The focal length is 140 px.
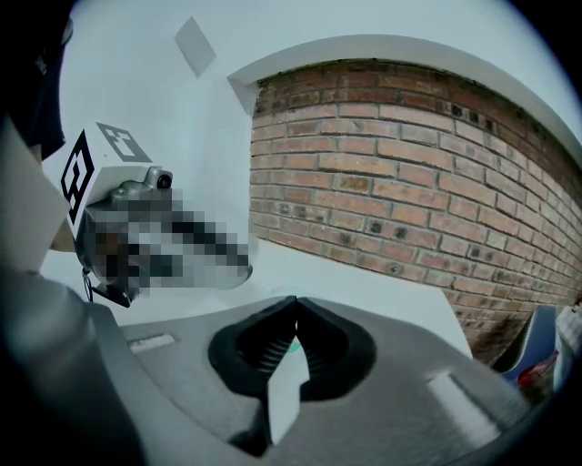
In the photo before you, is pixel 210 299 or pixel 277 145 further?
pixel 277 145

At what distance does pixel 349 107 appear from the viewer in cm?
32.9

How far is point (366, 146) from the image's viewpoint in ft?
1.131

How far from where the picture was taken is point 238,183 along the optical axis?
0.534m

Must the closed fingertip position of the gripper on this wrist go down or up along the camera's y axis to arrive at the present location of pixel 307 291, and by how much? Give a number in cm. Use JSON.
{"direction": "down", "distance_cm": 11.0}

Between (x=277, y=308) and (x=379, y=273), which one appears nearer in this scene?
(x=277, y=308)

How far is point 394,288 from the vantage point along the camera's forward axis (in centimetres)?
35.0

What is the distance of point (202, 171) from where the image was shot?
40.4 centimetres

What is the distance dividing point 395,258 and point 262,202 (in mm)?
538

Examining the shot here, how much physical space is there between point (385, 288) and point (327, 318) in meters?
0.401

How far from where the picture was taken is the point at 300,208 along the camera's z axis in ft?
1.619

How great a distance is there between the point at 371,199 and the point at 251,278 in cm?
42.4

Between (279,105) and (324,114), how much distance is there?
19.3cm

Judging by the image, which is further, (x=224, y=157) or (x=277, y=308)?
(x=224, y=157)

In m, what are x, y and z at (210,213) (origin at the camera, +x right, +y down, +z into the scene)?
(-0.313, -0.062, 0.468)

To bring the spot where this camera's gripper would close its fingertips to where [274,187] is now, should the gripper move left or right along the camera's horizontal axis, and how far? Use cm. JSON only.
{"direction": "left", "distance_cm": 7.0}

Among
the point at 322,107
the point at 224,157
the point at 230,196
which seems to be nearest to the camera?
the point at 322,107

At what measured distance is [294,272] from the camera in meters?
0.413

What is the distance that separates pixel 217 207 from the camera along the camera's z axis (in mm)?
487

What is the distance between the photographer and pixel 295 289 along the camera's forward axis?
34.6cm

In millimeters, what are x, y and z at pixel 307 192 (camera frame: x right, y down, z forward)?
(49, -130, 466)

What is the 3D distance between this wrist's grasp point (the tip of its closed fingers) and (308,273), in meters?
0.322

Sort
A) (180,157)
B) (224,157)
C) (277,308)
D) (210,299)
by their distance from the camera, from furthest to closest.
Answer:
1. (224,157)
2. (180,157)
3. (210,299)
4. (277,308)

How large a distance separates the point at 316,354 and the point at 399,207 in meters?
0.430

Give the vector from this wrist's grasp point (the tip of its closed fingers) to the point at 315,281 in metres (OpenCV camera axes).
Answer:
(0.069, 0.097, 0.274)

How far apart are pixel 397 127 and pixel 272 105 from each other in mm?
462

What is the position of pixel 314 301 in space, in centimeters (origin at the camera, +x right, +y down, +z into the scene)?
(1.6, 5.5, 9.7)
